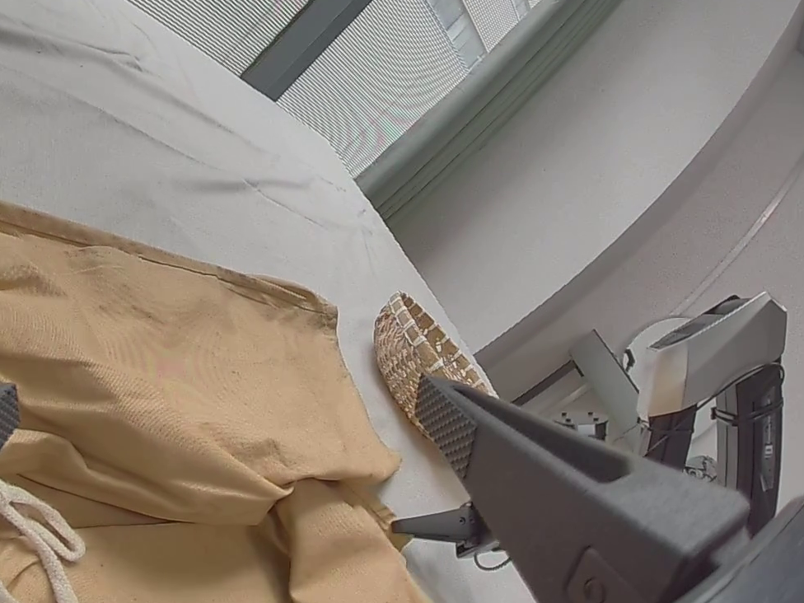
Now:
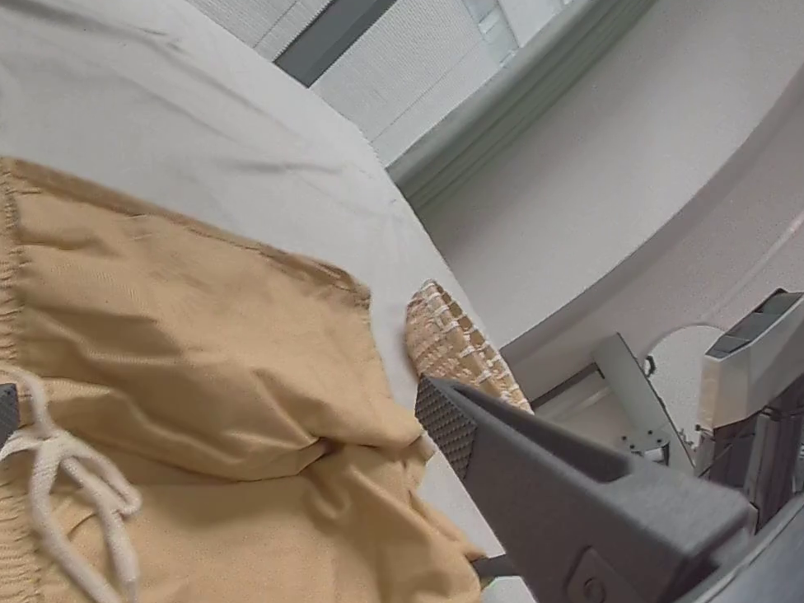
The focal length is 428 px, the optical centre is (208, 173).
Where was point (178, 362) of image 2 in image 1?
[115, 408]
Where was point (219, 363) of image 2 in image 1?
[158, 409]
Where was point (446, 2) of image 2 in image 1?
[412, 10]
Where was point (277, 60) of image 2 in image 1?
[243, 74]
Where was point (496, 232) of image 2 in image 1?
[469, 238]
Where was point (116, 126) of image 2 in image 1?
[69, 152]
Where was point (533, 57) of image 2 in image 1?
[501, 64]
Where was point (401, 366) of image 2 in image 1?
[371, 384]
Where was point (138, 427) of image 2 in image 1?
[80, 472]
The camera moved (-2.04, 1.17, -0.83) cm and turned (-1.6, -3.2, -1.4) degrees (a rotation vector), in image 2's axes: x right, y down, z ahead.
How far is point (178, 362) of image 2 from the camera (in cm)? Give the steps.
Same point in image 1: (115, 408)
Lens distortion: too large to triangulate
Estimated depth ≈ 19.4 cm
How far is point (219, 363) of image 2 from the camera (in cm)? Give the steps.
Same point in image 1: (158, 409)
Lens distortion: too large to triangulate
Estimated depth ≈ 20.5 cm
